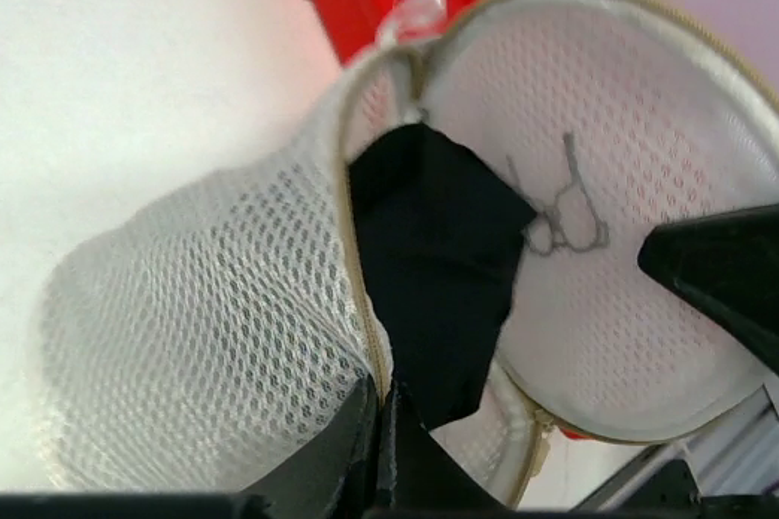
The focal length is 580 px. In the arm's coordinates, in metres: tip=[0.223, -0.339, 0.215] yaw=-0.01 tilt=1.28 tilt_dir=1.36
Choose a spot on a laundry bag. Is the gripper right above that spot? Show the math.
Laundry bag: at (187, 364)
Spot straight below the gripper: (191, 455)
Error right in the image ≈ -0.040 m
Error up in the image ≈ 0.012 m
Image right, in the arm's axes = (cos(yaw), sin(yaw)) = (cos(-0.01), sin(-0.01)) = (1.000, -0.010)
Image up, in the arm's axes = (-sin(yaw), cos(yaw)) = (0.010, 1.000)
Move = error right × image right + error up × image up = -0.040 × (1.000, -0.010) + 0.012 × (0.010, 1.000) = (-0.040, 0.012) m
New position = tip + move = (0.223, -0.339) + (-0.040, 0.012) = (0.183, -0.327) m
Length of the move = √((-0.040)² + 0.012²) = 0.042 m
Lined up (within 0.02 m)? 0.042 ≥ 0.02, so no
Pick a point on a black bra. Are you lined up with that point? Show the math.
Black bra: at (432, 267)
Spot straight below the gripper: (191, 455)
Error right in the image ≈ 0.016 m
Error up in the image ≈ 0.040 m
Image right, in the arm's axes = (cos(yaw), sin(yaw)) = (cos(-0.01), sin(-0.01)) = (1.000, -0.010)
Image up, in the arm's axes = (-sin(yaw), cos(yaw)) = (0.010, 1.000)
Move = error right × image right + error up × image up = 0.016 × (1.000, -0.010) + 0.040 × (0.010, 1.000) = (0.016, 0.040) m
New position = tip + move = (0.223, -0.339) + (0.016, 0.040) = (0.239, -0.299) m
Length of the move = √(0.016² + 0.040²) = 0.043 m
Lined up (within 0.02 m)? 0.043 ≥ 0.02, so no
